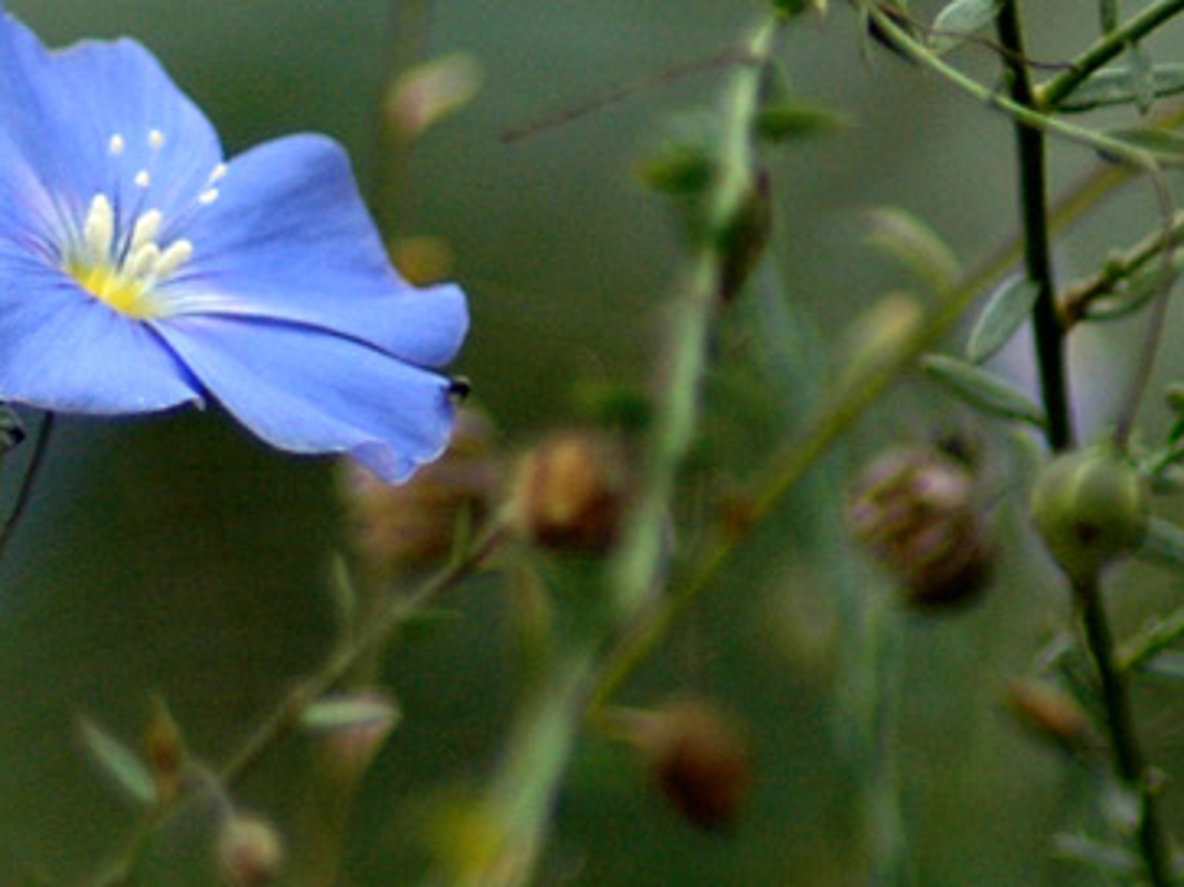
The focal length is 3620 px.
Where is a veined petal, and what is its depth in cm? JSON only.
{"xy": [318, 389], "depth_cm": 13.7}
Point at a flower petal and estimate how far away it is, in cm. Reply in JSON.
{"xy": [311, 255], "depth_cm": 15.0}
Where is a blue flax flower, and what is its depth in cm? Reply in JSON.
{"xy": [138, 242], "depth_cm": 15.1}
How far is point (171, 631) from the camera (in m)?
0.213
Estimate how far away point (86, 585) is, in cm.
21.7
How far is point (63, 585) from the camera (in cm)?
21.8
